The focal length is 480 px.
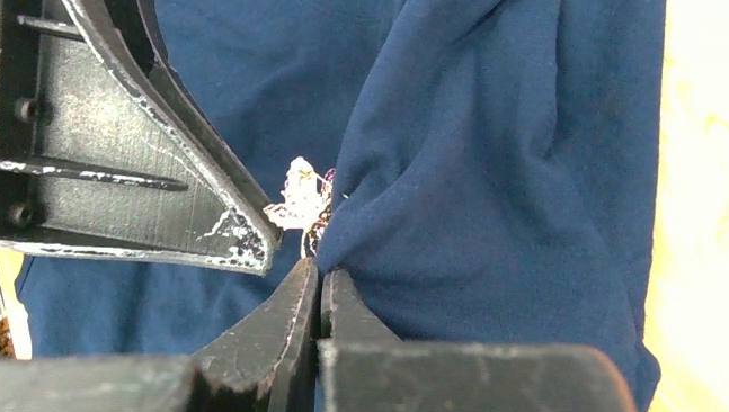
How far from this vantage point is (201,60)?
291 mm

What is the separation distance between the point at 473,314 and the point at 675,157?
0.367 feet

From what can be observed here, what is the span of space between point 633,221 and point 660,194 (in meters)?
0.020

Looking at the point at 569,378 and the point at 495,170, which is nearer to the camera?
the point at 569,378

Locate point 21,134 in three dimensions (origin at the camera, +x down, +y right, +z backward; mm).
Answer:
(-20, -94, -128)

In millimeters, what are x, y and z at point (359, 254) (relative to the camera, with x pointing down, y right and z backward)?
(15, -2, -147)

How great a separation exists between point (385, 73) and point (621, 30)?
0.113m

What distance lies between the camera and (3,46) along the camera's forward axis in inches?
4.63

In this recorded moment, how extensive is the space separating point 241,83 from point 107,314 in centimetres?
15.0

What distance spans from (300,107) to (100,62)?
143 millimetres

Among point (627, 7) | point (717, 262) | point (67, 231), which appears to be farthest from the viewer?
point (627, 7)

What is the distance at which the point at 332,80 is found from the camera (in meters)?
0.260

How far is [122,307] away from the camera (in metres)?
0.260

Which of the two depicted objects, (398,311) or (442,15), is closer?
(398,311)

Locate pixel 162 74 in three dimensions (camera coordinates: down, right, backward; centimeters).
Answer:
(-4.4, -6.7, -15.8)

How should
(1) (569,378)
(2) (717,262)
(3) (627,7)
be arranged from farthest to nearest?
(3) (627,7)
(2) (717,262)
(1) (569,378)

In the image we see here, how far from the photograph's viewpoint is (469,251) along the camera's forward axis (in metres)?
0.187

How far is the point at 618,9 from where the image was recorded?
0.752 feet

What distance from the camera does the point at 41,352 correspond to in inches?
10.08

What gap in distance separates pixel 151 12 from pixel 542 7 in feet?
0.574

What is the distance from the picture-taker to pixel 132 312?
260mm

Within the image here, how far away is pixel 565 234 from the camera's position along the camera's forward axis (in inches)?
7.95
